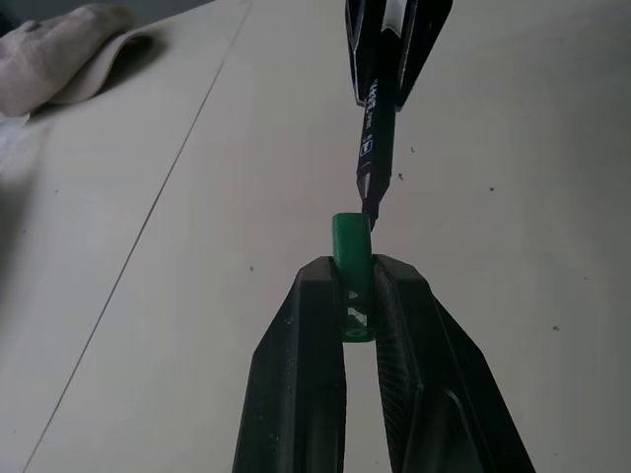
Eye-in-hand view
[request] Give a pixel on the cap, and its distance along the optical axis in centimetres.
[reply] (351, 258), 9.5 centimetres
